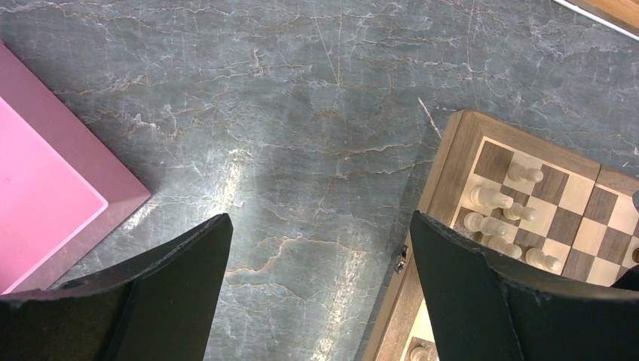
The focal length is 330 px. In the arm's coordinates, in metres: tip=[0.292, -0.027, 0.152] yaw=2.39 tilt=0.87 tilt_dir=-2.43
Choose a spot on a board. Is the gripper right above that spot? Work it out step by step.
Board: pixel (584, 229)
Spot straight below the gripper: (300, 199)
Gap right in the image ≈ 0.262 m
Gap up in the image ≈ -0.029 m
Image right, in the arm's axes = (cos(yaw), sin(yaw)) = (cos(2.39), sin(2.39)) = (-0.731, 0.683)
Image up, in the arm's axes = (-sin(yaw), cos(yaw)) = (-0.683, -0.731)
Move = gap right × image right + gap up × image up = 0.262 × (-0.731, 0.683) + (-0.029) × (-0.683, -0.731) = (-0.172, 0.200) m
Goal = tip + move = (0.292, -0.027) + (-0.172, 0.200) = (0.120, 0.173) m
Distance to move = √((-0.172)² + 0.200²) = 0.264 m
Lined up (within 0.02 m)? 0.264 ≥ 0.02, so no
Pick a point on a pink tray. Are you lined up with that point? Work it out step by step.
Pink tray: pixel (71, 192)
Spot straight below the gripper: (300, 199)
Gap right in the image ≈ -0.185 m
Gap up in the image ≈ 0.008 m
Image right, in the arm's axes = (cos(yaw), sin(yaw)) = (cos(2.39), sin(2.39)) = (-0.731, 0.683)
Image up, in the arm's axes = (-sin(yaw), cos(yaw)) = (-0.683, -0.731)
Move = gap right × image right + gap up × image up = -0.185 × (-0.731, 0.683) + 0.008 × (-0.683, -0.731) = (0.130, -0.132) m
Goal = tip + move = (0.292, -0.027) + (0.130, -0.132) = (0.422, -0.159) m
Distance to move = √(0.130² + (-0.132)²) = 0.185 m
Lined up (within 0.02 m)? 0.185 ≥ 0.02, so no
